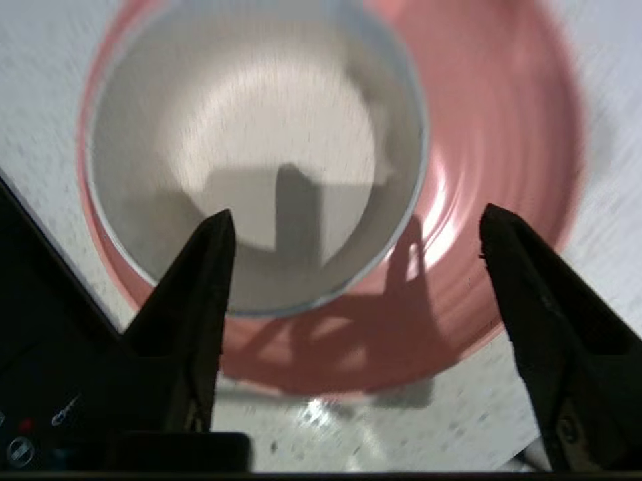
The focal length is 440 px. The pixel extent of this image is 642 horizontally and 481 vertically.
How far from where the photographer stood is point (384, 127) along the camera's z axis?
18.4 cm

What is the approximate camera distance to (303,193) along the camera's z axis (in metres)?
0.194

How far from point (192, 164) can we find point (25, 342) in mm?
117

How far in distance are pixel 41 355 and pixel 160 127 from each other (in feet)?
0.396

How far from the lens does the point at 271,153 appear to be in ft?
0.641

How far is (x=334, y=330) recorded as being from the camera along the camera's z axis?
196 mm

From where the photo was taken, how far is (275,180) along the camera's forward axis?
0.196 metres

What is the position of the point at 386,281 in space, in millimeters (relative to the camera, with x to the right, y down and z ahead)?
(29, 19, 195)

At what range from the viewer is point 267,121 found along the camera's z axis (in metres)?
0.195

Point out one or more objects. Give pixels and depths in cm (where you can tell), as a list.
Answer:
- small cream-white round bowl [240,133]: 19.7 cm
- wide pink round plate [494,133]

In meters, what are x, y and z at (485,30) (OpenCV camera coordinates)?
(0.071, -0.091, 0.188)

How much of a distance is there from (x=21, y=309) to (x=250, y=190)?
125 millimetres

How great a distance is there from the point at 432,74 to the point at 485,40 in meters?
0.026

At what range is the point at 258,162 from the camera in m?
0.196

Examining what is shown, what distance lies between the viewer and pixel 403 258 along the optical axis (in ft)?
0.638
